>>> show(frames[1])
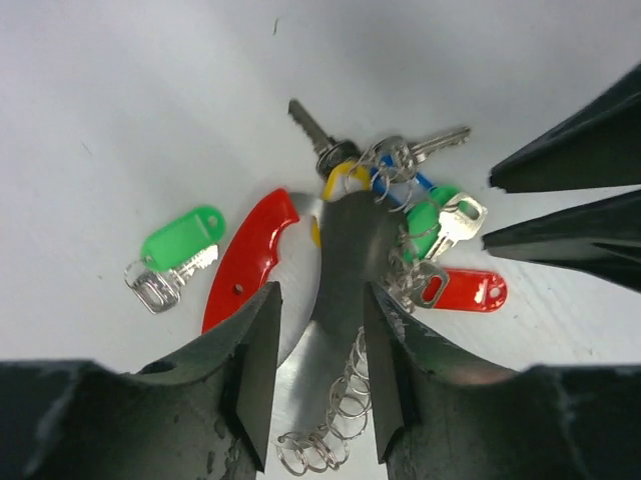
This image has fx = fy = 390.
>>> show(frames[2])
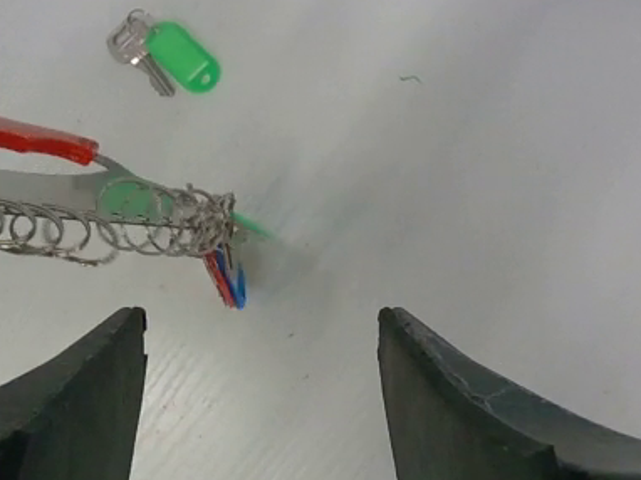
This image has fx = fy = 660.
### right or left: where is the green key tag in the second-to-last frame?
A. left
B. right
A.

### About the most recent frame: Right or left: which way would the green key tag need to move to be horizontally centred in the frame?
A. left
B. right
B.

